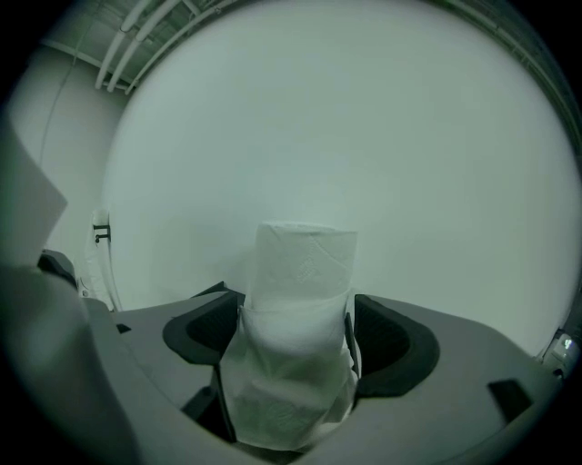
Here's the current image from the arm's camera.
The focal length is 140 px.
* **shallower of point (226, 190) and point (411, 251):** Point (411, 251)
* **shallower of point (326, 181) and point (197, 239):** Point (326, 181)
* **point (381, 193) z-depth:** 0.13 meters
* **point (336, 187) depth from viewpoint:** 0.14 meters
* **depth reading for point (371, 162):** 0.13 meters
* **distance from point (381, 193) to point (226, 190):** 0.20 meters
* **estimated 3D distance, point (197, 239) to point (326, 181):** 0.21 meters
